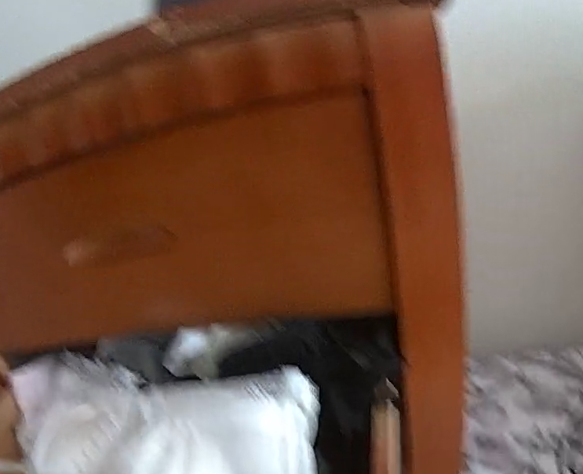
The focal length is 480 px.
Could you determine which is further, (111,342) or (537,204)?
(537,204)

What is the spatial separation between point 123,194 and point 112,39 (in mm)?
111

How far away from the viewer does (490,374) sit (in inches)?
25.11

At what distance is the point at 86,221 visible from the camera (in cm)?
33.7

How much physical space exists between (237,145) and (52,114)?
140 millimetres

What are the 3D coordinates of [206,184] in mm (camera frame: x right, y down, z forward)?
(-55, -36, 314)

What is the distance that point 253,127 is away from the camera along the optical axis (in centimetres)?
29.7

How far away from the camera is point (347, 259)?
0.32 metres

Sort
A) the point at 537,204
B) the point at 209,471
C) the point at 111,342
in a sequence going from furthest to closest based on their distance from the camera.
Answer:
the point at 537,204 → the point at 111,342 → the point at 209,471

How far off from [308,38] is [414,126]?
8.1 cm

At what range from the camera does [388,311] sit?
1.082ft

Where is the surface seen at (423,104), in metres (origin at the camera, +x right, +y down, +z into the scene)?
(0.076, -0.081, 0.272)

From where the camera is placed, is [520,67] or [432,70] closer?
[432,70]

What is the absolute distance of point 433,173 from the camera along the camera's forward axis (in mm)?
284

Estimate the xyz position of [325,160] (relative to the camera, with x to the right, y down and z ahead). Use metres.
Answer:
(0.020, -0.048, 0.297)

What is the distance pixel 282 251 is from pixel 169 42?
0.508ft

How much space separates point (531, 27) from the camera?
56.8cm

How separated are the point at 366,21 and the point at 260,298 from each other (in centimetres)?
19.8

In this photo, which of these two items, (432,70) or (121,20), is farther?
(121,20)

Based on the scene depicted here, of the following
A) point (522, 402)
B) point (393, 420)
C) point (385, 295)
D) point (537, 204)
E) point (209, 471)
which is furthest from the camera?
point (537, 204)

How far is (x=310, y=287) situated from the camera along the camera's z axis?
32.7 centimetres

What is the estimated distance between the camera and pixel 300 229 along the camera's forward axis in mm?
314

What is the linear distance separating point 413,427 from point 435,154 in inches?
8.22
